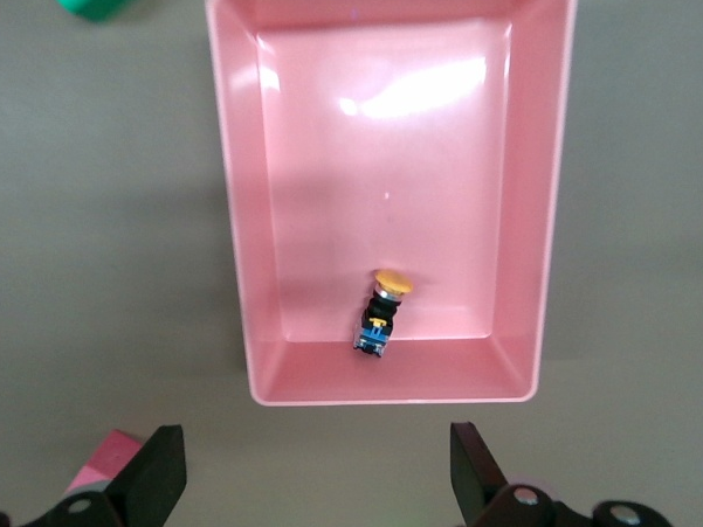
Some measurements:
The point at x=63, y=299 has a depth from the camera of 0.472 m.
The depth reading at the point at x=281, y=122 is 0.414 m.
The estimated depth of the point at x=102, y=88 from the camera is 0.409 m.
